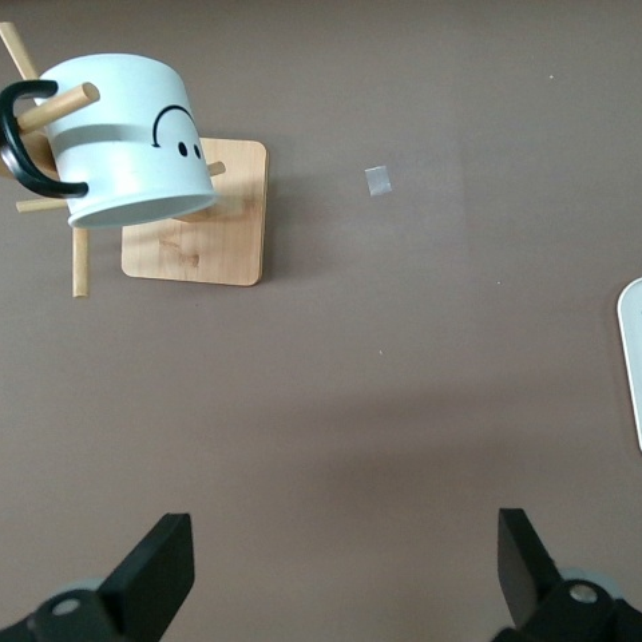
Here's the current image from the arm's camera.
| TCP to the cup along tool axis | 0.153 m |
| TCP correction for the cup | Left 0.139 m, up 0.150 m |
